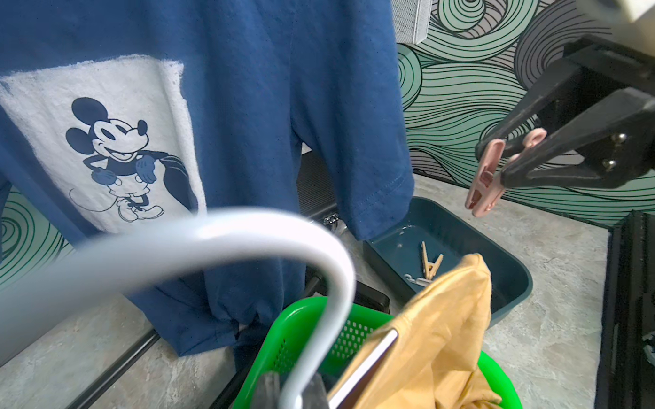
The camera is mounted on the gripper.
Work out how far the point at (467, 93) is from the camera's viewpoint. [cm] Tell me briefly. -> 74.0 centimetres from the camera.
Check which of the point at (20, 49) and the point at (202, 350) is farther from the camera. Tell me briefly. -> Probably the point at (202, 350).
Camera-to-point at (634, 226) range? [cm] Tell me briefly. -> It's 65.0 centimetres away.
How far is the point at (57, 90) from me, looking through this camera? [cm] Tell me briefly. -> Approximately 23.3 centimetres.
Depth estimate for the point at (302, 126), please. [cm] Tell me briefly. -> That's 29.0 centimetres.
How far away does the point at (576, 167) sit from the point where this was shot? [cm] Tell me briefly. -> That's 25.1 centimetres.
